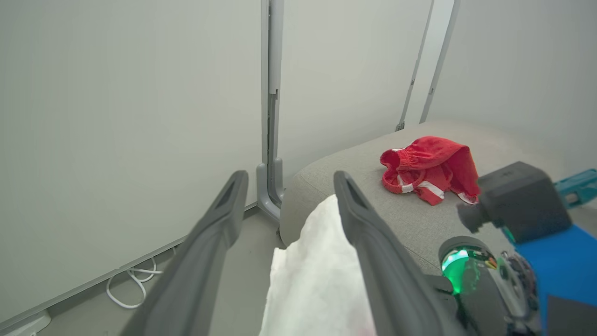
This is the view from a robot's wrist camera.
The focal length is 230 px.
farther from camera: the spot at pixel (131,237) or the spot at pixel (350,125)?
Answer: spot at pixel (350,125)
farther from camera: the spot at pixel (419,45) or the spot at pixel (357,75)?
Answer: spot at pixel (419,45)
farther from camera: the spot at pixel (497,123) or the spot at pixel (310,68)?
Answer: spot at pixel (497,123)
